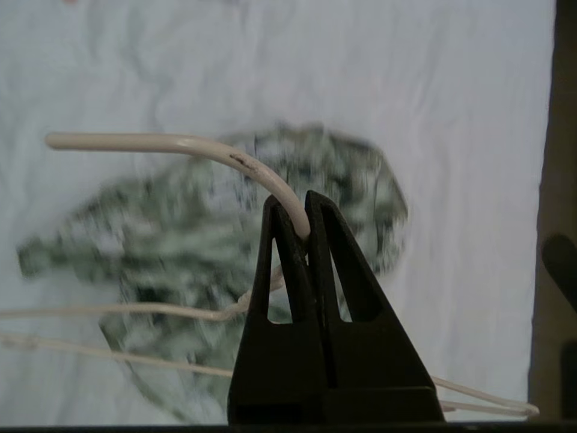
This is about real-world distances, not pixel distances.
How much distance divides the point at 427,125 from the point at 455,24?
0.613ft

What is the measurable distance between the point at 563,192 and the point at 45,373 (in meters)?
1.408

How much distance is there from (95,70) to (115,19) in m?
0.087

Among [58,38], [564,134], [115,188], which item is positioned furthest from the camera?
[564,134]

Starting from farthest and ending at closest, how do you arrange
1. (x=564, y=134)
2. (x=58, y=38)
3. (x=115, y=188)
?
(x=564, y=134)
(x=58, y=38)
(x=115, y=188)

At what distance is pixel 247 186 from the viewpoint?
455 mm

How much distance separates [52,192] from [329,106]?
38.7 cm

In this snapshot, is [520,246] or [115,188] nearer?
[115,188]

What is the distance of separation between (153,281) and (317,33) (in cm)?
42.7

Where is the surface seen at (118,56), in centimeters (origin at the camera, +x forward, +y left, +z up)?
(53.1, 24.1, 22.6)

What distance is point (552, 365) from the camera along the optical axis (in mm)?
1085

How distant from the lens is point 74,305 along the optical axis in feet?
1.445

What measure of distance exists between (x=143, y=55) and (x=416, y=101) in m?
0.401

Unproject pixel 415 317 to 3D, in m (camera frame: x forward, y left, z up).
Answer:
(0.487, -0.158, -0.127)

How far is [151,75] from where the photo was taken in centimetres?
53.1

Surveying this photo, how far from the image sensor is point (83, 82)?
51.3 cm

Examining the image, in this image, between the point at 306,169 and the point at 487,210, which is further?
the point at 487,210

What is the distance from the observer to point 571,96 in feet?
4.375

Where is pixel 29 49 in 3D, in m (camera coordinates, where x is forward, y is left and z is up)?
(0.512, 0.360, 0.232)

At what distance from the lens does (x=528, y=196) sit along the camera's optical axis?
0.565 meters

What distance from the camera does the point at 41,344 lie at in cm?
42.6

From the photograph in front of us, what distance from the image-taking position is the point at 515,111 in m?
0.598

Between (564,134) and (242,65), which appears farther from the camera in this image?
(564,134)
